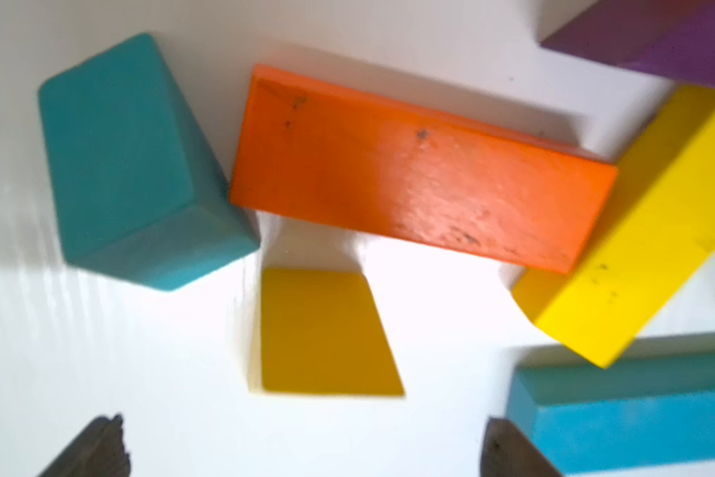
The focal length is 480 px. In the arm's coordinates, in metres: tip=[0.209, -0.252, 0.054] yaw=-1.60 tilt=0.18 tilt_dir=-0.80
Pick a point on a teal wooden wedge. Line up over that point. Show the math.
Teal wooden wedge: at (133, 161)
Spot straight below the gripper: (284, 312)
Gap right in the picture ~ -0.031 m
Gap up in the picture ~ 0.050 m
Picture right, in the arm's axes = (cos(yaw), sin(yaw)) = (cos(-1.60), sin(-1.60)) = (-0.029, -1.000)
Picture up, in the arm's axes = (-sin(yaw), cos(yaw)) = (1.000, -0.029)
Move = gap right * picture right + gap up * picture up = -0.031 * (-0.029, -1.000) + 0.050 * (1.000, -0.029) = (0.051, 0.030) m
Goal = tip + move = (0.209, -0.252) + (0.051, 0.030) = (0.260, -0.222) m
Length of the move = sqrt(0.051**2 + 0.030**2) = 0.059 m
Already lined up (within 0.02 m)? 0.059 >= 0.02, so no
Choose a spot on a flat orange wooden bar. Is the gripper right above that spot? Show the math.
Flat orange wooden bar: at (422, 170)
Spot straight below the gripper: (284, 312)
Gap right in the picture ~ 0.030 m
Gap up in the picture ~ 0.045 m
Picture right, in the arm's axes = (cos(yaw), sin(yaw)) = (cos(-1.60), sin(-1.60)) = (-0.029, -1.000)
Picture up, in the arm's axes = (-sin(yaw), cos(yaw)) = (1.000, -0.029)
Move = gap right * picture right + gap up * picture up = 0.030 * (-0.029, -1.000) + 0.045 * (1.000, -0.029) = (0.044, -0.031) m
Goal = tip + move = (0.209, -0.252) + (0.044, -0.031) = (0.253, -0.283) m
Length of the move = sqrt(0.044**2 + (-0.031)**2) = 0.054 m
Lined up (within 0.02 m)? 0.054 >= 0.02, so no
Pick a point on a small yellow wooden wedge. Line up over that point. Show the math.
Small yellow wooden wedge: at (323, 332)
Spot straight below the gripper: (284, 312)
Gap right in the picture ~ 0.007 m
Gap up in the picture ~ 0.011 m (measured parallel to the ground, though from here the point appears below the landing spot)
Picture right, in the arm's axes = (cos(yaw), sin(yaw)) = (cos(-1.60), sin(-1.60)) = (-0.029, -1.000)
Picture up, in the arm's axes = (-sin(yaw), cos(yaw)) = (1.000, -0.029)
Move = gap right * picture right + gap up * picture up = 0.007 * (-0.029, -1.000) + 0.011 * (1.000, -0.029) = (0.011, -0.007) m
Goal = tip + move = (0.209, -0.252) + (0.011, -0.007) = (0.220, -0.259) m
Length of the move = sqrt(0.011**2 + (-0.007)**2) = 0.013 m
Already lined up (within 0.02 m)? 0.013 < 0.02, so yes
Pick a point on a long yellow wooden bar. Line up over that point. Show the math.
Long yellow wooden bar: at (692, 207)
Spot straight below the gripper: (284, 312)
Gap right in the picture ~ 0.100 m
Gap up in the picture ~ 0.033 m
Picture right, in the arm's axes = (cos(yaw), sin(yaw)) = (cos(-1.60), sin(-1.60)) = (-0.029, -1.000)
Picture up, in the arm's axes = (-sin(yaw), cos(yaw)) = (1.000, -0.029)
Move = gap right * picture right + gap up * picture up = 0.100 * (-0.029, -1.000) + 0.033 * (1.000, -0.029) = (0.030, -0.101) m
Goal = tip + move = (0.209, -0.252) + (0.030, -0.101) = (0.239, -0.353) m
Length of the move = sqrt(0.030**2 + (-0.101)**2) = 0.105 m
Already lined up (within 0.02 m)? 0.105 >= 0.02, so no
